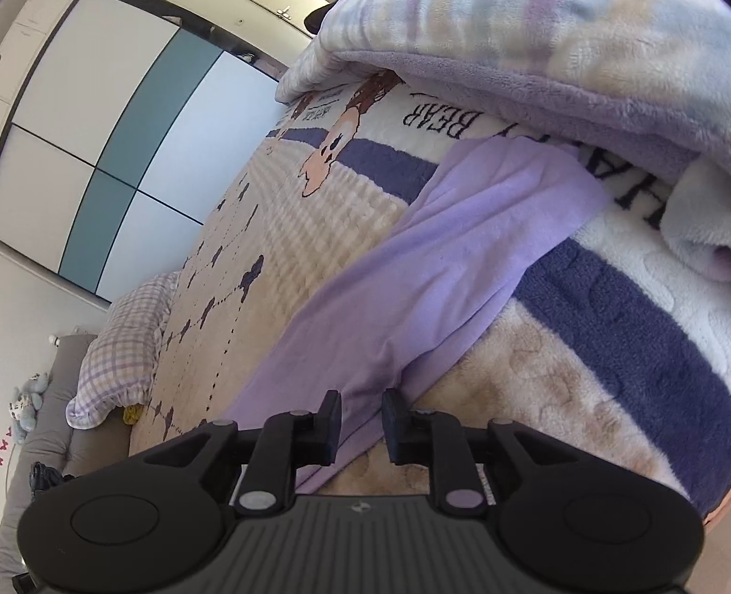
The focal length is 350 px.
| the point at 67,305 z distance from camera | 5.0 ft. |
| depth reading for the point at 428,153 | 0.7 ft. |
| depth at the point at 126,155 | 4.8 ft. |
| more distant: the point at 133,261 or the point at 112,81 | The point at 133,261. |
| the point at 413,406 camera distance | 0.5 ft. |
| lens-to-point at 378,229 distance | 0.8 ft. |
